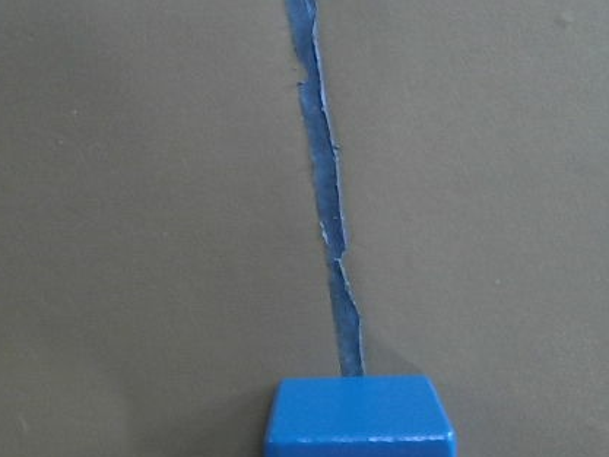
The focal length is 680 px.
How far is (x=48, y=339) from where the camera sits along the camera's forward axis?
22.3cm

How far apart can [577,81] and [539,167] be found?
0.096ft

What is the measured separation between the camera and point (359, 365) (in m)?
0.22

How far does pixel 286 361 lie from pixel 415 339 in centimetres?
4.3

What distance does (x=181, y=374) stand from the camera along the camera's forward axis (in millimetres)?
223

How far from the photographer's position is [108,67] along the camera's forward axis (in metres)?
0.21

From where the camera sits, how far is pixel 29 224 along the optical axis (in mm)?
219

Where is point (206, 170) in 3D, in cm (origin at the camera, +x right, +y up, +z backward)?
(-3.1, 1.8, -21.6)

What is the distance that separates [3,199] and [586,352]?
194 millimetres

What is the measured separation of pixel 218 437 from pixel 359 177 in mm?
97

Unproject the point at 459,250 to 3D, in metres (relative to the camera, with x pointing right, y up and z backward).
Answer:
(0.050, -0.007, -0.217)

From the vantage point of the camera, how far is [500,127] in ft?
0.70

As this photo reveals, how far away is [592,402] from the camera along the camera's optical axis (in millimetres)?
221

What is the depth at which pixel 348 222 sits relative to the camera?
217 mm

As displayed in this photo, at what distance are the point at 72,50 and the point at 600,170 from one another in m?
0.17

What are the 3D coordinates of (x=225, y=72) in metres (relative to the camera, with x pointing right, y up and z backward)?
(-0.024, 0.049, -0.213)

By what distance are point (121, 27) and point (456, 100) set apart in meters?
0.11

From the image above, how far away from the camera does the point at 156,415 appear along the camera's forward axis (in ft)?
0.74
